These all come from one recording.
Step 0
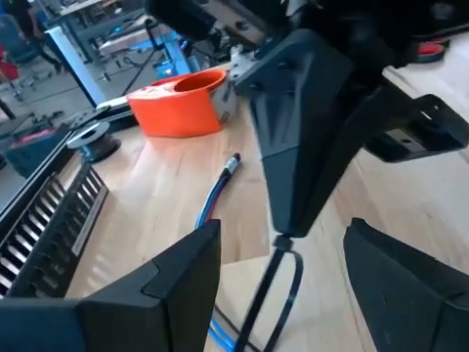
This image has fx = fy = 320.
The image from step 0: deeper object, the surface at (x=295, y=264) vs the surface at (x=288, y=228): the surface at (x=295, y=264)
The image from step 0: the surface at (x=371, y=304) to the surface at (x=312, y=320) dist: 12.5 centimetres
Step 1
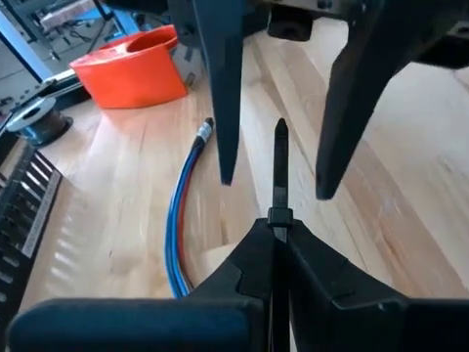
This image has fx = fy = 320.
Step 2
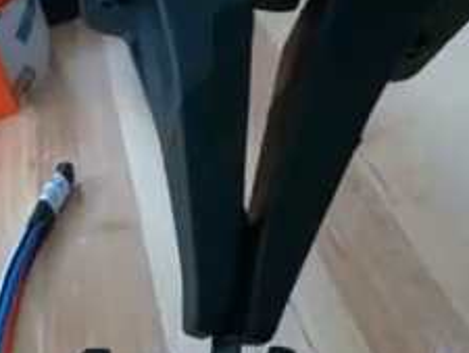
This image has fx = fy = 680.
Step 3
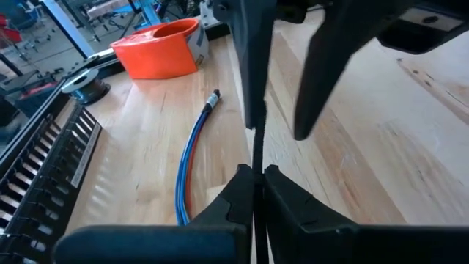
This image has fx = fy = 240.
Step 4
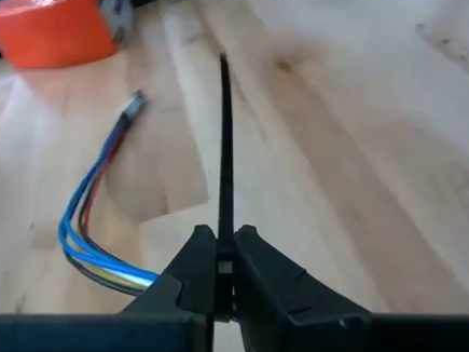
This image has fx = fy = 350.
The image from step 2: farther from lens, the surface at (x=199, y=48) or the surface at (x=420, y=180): the surface at (x=420, y=180)
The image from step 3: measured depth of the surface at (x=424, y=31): 14.4 centimetres
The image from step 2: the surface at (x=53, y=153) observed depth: 33.4 centimetres
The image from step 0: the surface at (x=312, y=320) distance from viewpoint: 19.3 centimetres
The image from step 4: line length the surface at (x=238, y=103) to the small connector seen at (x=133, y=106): 8.4 centimetres
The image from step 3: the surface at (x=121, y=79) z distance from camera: 45.0 centimetres
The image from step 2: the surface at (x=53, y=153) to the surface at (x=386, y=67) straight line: 25.0 centimetres
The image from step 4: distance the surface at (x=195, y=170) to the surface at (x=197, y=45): 15.8 centimetres
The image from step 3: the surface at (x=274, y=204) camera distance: 7.9 centimetres
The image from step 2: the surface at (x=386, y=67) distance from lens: 11.3 centimetres
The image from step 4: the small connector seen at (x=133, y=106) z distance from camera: 27.2 centimetres
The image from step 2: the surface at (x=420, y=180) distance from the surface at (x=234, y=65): 17.1 centimetres
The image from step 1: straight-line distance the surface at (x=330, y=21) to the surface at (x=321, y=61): 9.7 centimetres
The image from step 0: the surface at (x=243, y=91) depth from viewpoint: 16.2 centimetres
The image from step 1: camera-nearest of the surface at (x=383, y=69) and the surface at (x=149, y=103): the surface at (x=383, y=69)
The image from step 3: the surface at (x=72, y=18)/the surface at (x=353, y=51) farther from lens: the surface at (x=72, y=18)
